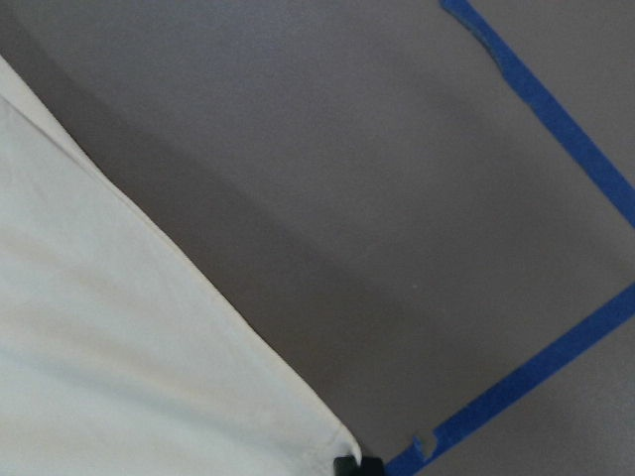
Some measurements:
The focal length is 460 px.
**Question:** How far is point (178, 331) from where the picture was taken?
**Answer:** 19.5 cm

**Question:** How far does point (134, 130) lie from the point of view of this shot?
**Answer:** 21.8 cm

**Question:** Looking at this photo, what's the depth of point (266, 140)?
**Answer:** 20.8 cm

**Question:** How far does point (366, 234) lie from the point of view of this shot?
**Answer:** 20.1 cm

